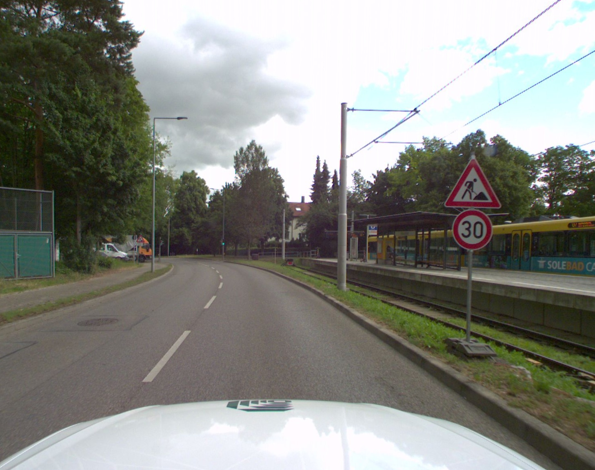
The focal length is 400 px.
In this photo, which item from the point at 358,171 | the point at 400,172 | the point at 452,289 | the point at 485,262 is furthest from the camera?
the point at 358,171

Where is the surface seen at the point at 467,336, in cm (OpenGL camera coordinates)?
(345, -209, -861)

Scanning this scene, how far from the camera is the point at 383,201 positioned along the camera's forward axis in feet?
204

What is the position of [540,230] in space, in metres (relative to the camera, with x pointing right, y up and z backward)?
(11.53, 0.18, -20.54)

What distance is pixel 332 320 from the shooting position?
8.79 meters

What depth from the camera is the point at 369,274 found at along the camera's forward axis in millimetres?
26216

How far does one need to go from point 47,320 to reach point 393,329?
7.49 m

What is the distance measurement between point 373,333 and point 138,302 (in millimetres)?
7564

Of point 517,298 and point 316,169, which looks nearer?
point 517,298

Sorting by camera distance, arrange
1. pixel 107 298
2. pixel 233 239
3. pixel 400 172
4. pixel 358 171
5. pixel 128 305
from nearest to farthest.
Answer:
1. pixel 128 305
2. pixel 107 298
3. pixel 400 172
4. pixel 233 239
5. pixel 358 171

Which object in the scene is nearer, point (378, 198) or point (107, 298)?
point (107, 298)

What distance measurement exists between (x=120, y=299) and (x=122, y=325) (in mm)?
5133

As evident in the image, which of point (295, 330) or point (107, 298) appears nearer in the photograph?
point (295, 330)

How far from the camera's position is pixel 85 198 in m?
20.0

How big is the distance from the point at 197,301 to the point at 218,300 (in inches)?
27.1

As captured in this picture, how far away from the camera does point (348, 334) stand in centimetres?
736

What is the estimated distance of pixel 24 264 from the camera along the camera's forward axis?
16176 mm

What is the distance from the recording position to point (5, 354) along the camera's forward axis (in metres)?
5.57

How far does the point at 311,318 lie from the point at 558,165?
71267 millimetres

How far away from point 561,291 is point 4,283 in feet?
60.5

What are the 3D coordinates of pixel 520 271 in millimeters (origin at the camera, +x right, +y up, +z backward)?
(10602, -1752, -20467)

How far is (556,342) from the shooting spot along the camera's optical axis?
31.0 feet

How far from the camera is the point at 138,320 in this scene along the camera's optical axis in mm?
8502
